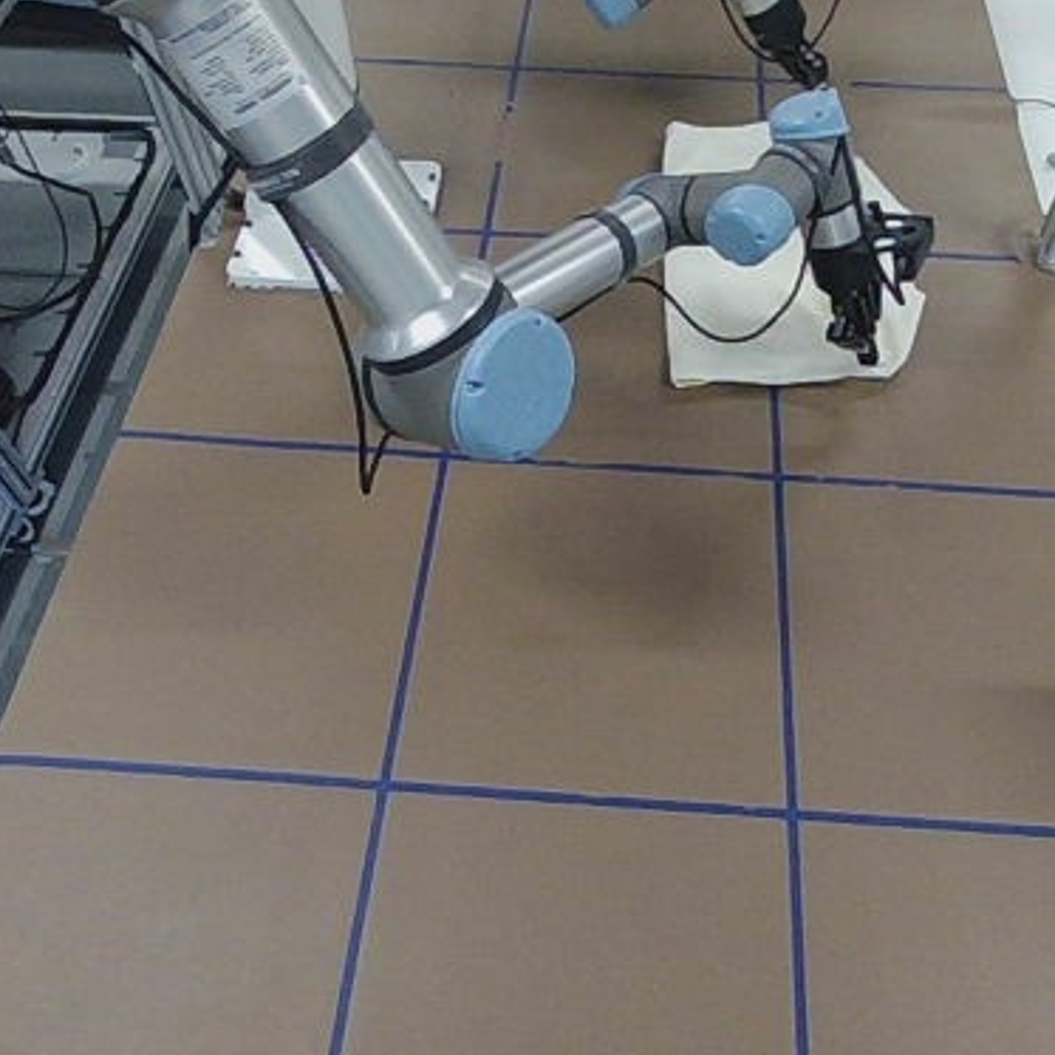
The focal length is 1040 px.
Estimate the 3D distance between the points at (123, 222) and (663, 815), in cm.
221.9
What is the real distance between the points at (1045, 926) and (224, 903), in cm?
75.1
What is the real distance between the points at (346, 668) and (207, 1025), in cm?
34.5
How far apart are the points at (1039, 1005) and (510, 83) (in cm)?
146.2
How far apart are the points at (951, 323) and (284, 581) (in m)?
0.912
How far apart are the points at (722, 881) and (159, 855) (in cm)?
53.1
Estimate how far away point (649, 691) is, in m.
1.085
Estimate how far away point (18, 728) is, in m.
1.060
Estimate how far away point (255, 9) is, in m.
0.622
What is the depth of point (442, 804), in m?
1.013
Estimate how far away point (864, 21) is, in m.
1.807
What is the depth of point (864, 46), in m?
1.771
